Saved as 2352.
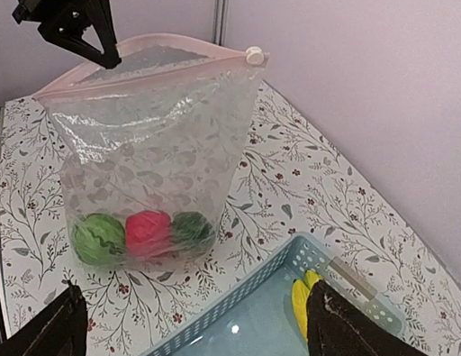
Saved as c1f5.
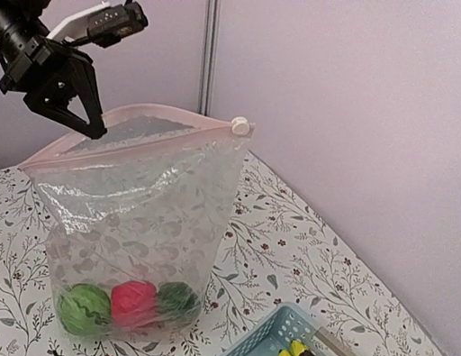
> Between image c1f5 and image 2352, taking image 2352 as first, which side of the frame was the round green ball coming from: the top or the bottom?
the top
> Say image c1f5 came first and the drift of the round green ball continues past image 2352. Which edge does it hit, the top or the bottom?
the top
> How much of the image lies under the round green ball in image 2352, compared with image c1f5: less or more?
more
